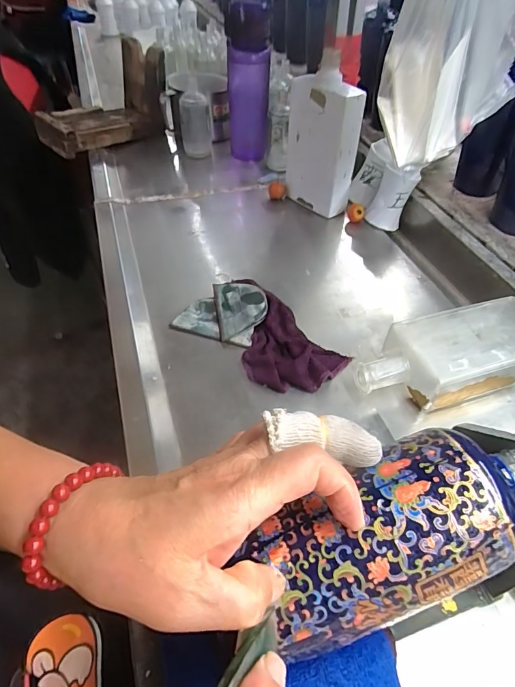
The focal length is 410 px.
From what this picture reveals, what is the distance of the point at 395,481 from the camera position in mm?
203

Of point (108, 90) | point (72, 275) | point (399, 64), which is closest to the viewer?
point (399, 64)

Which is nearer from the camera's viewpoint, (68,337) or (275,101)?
(275,101)

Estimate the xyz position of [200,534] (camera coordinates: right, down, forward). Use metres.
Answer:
(-0.023, 0.078, 0.161)

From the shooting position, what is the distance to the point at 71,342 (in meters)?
1.276

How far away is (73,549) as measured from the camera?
167 mm

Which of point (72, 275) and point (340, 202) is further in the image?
point (72, 275)

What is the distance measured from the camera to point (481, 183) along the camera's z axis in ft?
2.195

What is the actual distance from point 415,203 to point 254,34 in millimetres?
371

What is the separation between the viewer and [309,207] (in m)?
0.681

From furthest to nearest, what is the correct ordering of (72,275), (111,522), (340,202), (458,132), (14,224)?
1. (72,275)
2. (14,224)
3. (340,202)
4. (458,132)
5. (111,522)

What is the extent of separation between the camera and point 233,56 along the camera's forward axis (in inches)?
28.32

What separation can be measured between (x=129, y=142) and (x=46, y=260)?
72.2 cm

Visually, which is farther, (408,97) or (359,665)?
(408,97)

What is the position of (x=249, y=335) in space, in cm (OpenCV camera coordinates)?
(-0.8, -0.8, 46.3)

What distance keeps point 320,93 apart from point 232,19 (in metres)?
0.241

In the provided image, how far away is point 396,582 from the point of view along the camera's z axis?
0.605 feet

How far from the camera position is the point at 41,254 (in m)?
1.371

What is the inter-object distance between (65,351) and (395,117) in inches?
45.28

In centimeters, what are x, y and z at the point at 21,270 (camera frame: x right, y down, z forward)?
(-70.0, -21.2, 126.6)

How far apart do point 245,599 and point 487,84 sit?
0.580 meters

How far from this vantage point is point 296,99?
61.2cm

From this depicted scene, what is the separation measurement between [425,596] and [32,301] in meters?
1.591
